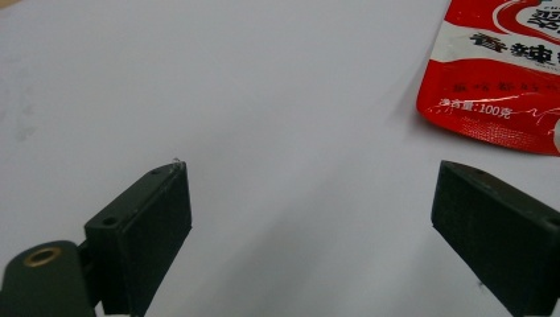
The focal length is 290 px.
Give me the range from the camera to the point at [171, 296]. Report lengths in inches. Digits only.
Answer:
5.3
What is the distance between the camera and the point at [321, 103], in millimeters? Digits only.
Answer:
196
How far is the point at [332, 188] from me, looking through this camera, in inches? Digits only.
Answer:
6.3
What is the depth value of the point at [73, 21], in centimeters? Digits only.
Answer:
26.5
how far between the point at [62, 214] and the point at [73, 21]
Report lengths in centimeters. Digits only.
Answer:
20.3
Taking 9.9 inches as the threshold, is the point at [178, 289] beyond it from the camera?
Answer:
no
